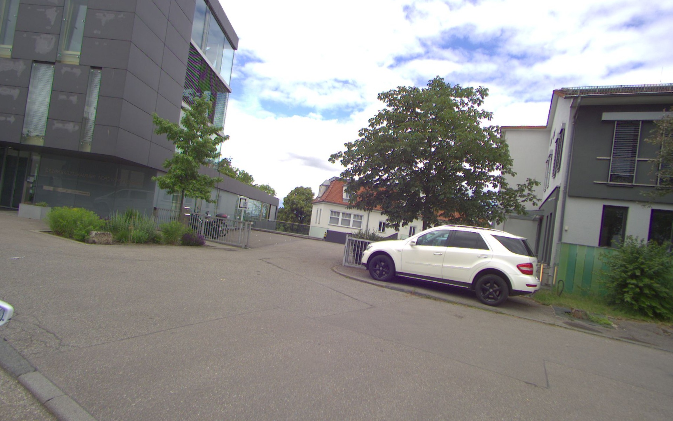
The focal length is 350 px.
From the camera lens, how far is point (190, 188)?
1241cm

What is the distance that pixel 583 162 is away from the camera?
14125 millimetres

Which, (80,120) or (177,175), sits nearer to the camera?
(177,175)

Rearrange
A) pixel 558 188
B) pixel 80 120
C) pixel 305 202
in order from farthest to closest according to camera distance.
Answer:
pixel 305 202, pixel 558 188, pixel 80 120

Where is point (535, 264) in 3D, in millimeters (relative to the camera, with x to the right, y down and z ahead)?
(4663, 1005, 8154)

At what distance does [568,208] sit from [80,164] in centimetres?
2213

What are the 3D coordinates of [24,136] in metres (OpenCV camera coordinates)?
(-12.33, -3.15, 13.61)

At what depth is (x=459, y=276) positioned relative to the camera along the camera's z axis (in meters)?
8.71

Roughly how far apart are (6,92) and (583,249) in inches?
878

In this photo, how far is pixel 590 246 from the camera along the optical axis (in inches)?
459

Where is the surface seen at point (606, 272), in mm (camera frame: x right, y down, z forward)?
(8106, 1508, 10433)

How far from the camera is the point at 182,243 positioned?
1227 centimetres

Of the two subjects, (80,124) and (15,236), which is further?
(80,124)

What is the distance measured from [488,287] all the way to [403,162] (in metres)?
5.86

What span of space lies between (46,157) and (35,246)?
11877mm

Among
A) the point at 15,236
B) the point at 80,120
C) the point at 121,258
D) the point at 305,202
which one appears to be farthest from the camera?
the point at 305,202

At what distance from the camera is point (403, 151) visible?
1143 centimetres

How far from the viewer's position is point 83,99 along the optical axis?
43.7 ft

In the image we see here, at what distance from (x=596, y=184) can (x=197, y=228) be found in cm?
1679

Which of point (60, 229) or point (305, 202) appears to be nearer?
point (60, 229)

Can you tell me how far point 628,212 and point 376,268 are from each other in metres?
10.9

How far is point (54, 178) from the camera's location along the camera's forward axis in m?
16.6

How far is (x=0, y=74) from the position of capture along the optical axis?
1366 cm
